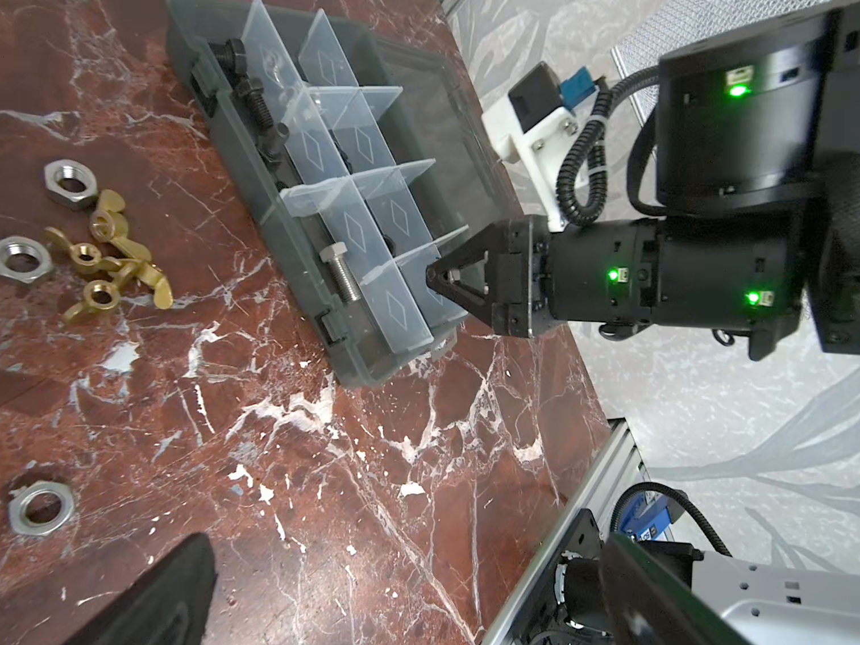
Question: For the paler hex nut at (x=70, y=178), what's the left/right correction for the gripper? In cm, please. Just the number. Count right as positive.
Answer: -21.1

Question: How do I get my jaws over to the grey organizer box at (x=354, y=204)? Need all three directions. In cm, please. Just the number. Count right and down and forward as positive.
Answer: [-4.3, -3.8, 27.2]

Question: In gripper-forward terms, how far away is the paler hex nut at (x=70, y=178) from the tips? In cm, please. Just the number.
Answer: 19.8

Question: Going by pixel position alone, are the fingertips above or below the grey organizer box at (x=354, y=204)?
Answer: Below

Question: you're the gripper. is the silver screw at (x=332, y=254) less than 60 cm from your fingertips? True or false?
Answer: True

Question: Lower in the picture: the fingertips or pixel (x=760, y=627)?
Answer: Pixel (x=760, y=627)

